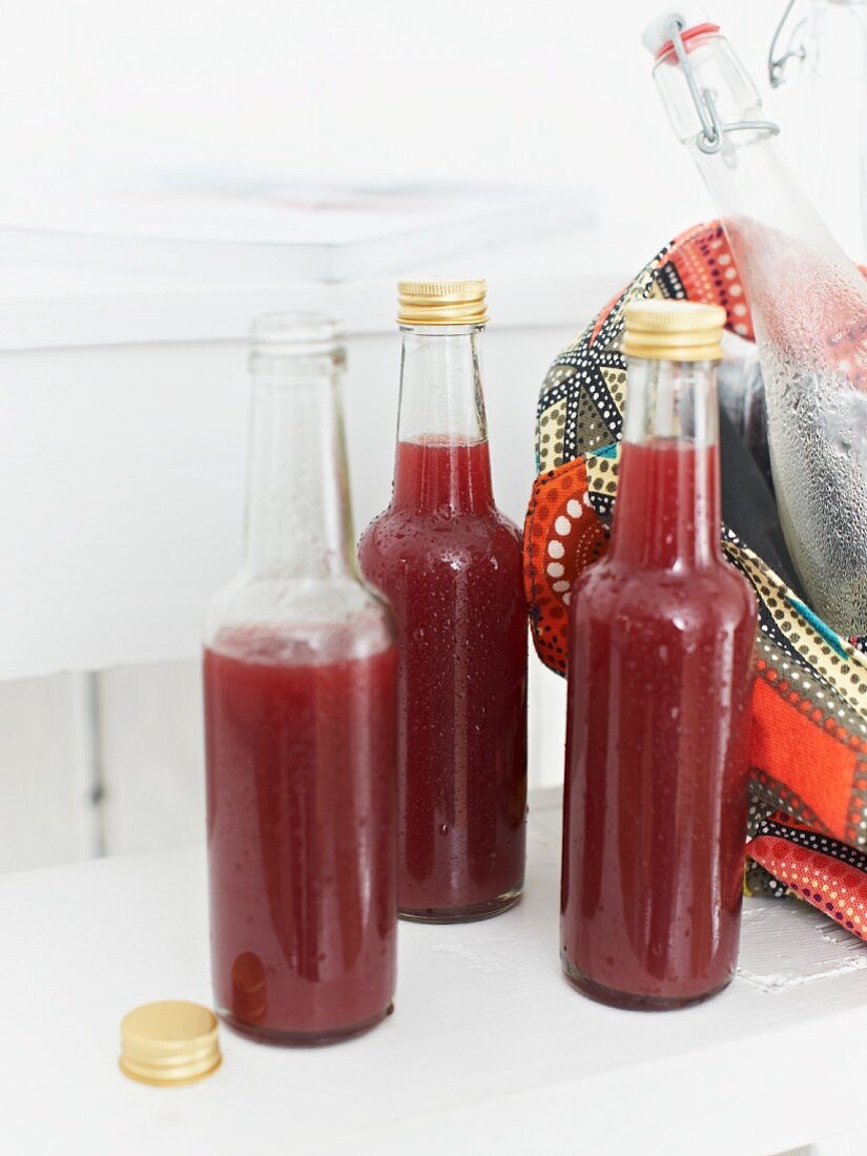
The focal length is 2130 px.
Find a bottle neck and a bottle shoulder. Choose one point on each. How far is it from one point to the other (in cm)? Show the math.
Bottle neck: at (297, 470), depth ≈ 61.5 cm
Bottle shoulder: at (298, 619), depth ≈ 62.4 cm
Gap across the image ≈ 4.3 cm
Depth gap = 62.4 - 61.5 = 0.9 cm
Distance = √(gap across the image² + depth gap²) = √(4.3² + 0.9²) = 4.4 cm
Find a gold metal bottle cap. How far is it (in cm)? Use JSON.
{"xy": [169, 1043], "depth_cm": 63.3}
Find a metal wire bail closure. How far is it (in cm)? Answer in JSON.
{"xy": [708, 104], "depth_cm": 73.0}
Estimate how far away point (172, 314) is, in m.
0.847
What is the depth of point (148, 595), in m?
0.880
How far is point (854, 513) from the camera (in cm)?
75.0
